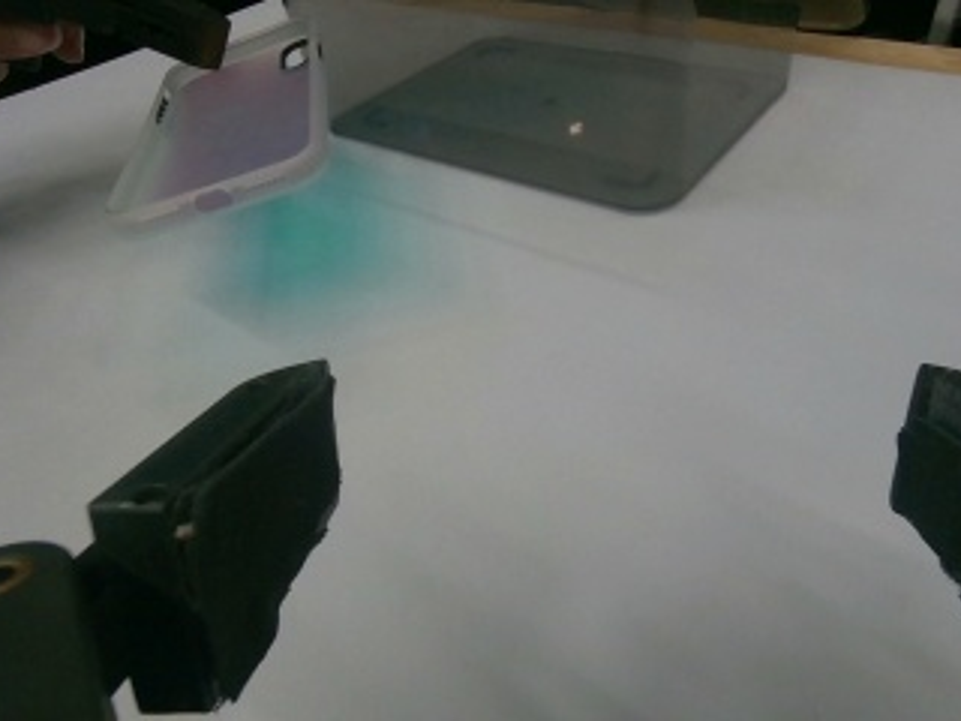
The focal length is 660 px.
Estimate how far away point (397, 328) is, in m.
0.25
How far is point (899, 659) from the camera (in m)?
0.15
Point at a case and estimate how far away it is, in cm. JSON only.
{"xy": [235, 121], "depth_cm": 25.3}
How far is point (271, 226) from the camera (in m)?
0.31
